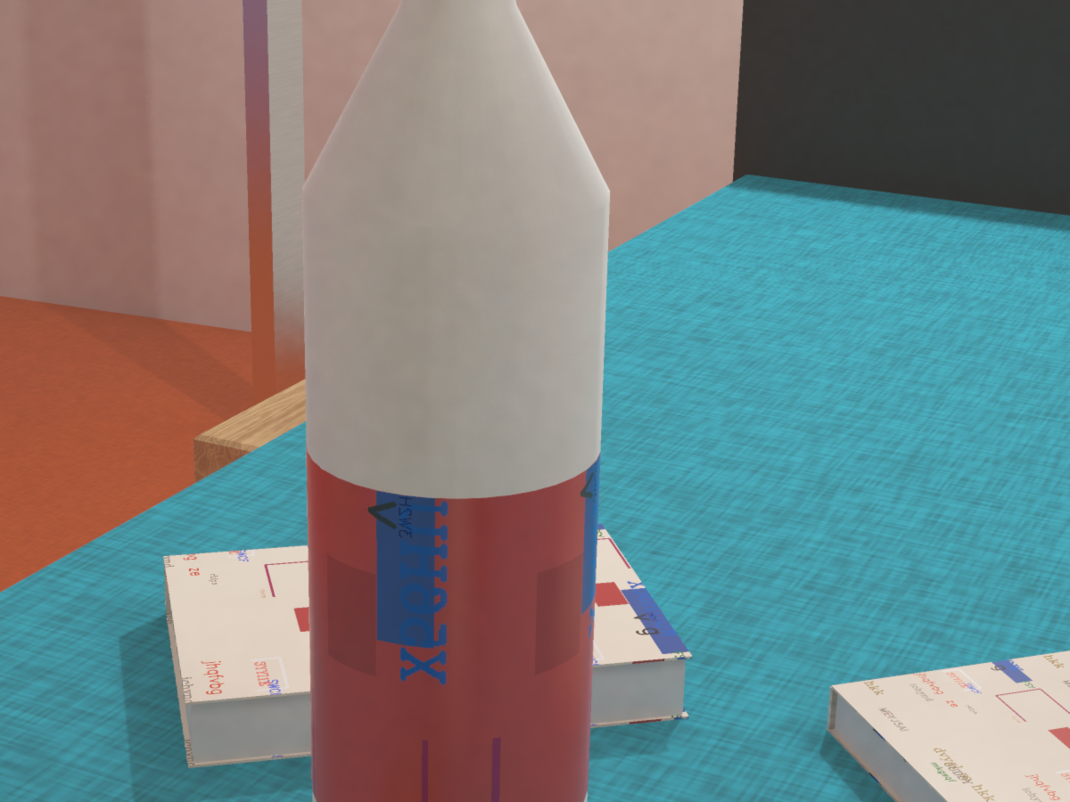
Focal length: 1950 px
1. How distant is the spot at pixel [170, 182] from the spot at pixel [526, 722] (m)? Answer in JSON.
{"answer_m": 2.87}
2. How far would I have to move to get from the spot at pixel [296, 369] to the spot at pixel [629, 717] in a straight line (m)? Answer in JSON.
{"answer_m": 2.19}
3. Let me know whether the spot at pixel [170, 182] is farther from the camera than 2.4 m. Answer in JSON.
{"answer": true}
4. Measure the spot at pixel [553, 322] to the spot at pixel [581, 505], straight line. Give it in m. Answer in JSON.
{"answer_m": 0.06}
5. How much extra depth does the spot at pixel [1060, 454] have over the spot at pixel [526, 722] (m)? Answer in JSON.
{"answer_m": 0.45}
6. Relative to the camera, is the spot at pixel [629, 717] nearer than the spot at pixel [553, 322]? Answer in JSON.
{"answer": false}
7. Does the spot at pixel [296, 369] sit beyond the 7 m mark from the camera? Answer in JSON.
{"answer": false}
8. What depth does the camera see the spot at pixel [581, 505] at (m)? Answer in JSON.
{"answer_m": 0.57}
